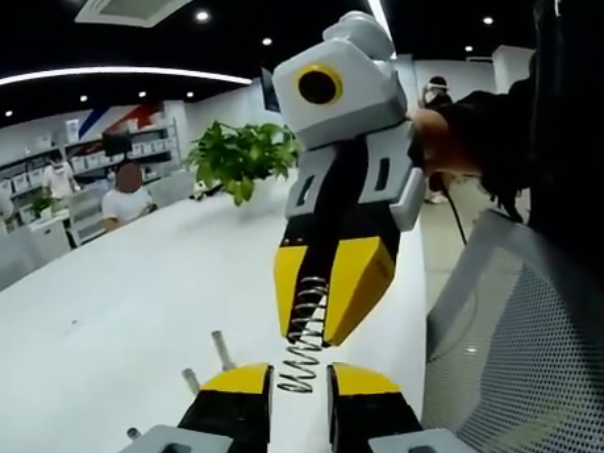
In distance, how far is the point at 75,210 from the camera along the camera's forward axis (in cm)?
226.9

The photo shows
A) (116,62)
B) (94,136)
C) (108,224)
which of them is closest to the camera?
(108,224)

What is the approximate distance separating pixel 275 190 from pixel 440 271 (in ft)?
4.758

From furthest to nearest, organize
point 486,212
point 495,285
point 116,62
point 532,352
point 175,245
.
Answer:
point 116,62 > point 175,245 > point 486,212 > point 495,285 > point 532,352

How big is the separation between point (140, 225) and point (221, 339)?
3.264ft

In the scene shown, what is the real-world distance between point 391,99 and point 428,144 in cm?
8.3

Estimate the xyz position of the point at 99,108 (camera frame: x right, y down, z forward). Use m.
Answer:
(-4.354, -2.571, 4.418)

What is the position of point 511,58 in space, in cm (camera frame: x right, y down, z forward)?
(298.6, -246.5, 259.6)

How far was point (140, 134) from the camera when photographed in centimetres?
519.4

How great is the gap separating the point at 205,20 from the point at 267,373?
4398 mm

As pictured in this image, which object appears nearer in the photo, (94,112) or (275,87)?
(275,87)

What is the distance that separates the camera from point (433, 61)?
166.50 inches

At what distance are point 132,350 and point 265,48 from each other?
534.7 centimetres

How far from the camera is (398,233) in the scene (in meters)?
0.132

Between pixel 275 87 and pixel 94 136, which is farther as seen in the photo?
pixel 94 136

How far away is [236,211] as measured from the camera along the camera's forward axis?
1.059m

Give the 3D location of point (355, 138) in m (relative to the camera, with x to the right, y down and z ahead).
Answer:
(0.035, -0.058, 0.175)

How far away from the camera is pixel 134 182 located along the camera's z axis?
1887 millimetres

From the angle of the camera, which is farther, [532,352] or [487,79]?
[487,79]

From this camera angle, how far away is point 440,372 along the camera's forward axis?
9.74 inches

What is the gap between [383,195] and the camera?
13.2cm

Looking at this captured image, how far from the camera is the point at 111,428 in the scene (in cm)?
19.2

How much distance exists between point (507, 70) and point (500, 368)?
452.5cm
